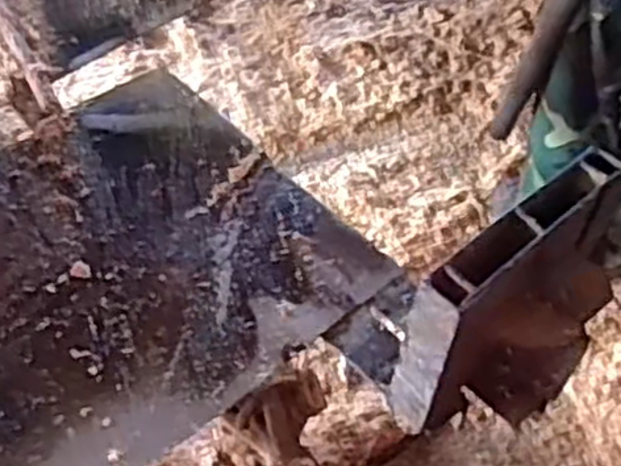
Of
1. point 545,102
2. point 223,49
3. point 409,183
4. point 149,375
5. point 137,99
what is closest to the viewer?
point 149,375

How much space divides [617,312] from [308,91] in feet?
2.932

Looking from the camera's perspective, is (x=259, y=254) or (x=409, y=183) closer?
(x=259, y=254)

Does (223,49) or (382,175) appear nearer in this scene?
(382,175)

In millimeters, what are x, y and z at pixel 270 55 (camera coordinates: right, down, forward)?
(-105, -461, 2298)

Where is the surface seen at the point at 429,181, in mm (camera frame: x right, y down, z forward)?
(268, -118, 2039)

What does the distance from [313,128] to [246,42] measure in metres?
0.374

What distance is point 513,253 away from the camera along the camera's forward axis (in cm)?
66.2

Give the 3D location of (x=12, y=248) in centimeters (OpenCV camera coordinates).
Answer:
(-29.6, 1.5, 85.8)

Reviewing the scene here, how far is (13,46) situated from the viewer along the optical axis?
1030 mm

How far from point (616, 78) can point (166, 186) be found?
82.2 cm

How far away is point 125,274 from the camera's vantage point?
0.849 m

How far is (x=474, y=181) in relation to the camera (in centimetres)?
205.7

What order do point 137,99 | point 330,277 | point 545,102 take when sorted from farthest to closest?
point 545,102 → point 137,99 → point 330,277

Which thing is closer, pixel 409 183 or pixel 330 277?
pixel 330 277

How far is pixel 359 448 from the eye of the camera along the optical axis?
62.67 inches

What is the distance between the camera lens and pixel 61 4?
109.5cm

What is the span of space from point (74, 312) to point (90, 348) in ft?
0.140

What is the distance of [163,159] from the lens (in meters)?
0.949

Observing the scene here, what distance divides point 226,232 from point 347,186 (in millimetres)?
1134

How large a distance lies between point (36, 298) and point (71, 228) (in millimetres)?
91

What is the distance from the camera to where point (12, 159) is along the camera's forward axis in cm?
93.5

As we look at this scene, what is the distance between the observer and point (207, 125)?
38.67 inches
